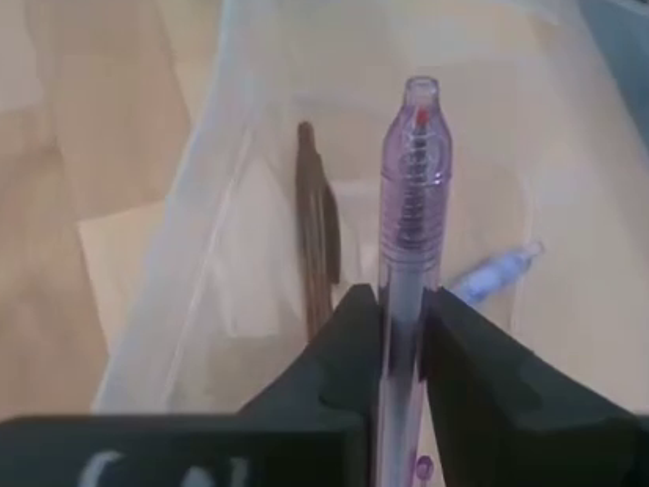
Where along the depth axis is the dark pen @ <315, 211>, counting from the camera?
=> 19.6 centimeters
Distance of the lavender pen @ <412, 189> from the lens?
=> 8.3 centimeters
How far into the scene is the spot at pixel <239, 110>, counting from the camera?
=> 20.2 centimeters
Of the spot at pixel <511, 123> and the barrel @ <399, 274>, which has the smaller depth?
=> the barrel @ <399, 274>
